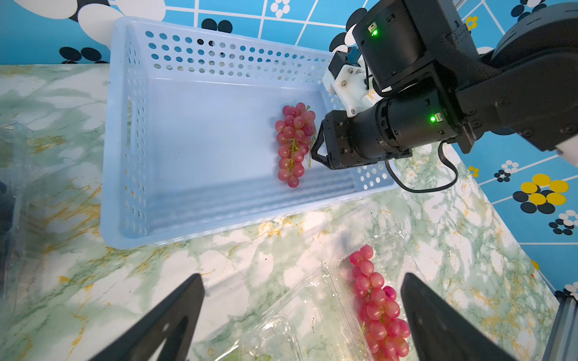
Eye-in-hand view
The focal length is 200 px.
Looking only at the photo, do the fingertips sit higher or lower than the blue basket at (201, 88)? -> lower
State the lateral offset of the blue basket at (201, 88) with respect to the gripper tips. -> 16.0 cm left
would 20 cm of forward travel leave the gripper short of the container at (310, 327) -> no
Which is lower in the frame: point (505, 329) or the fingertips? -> point (505, 329)
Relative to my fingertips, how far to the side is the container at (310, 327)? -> 1.5 cm right
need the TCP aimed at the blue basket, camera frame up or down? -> up
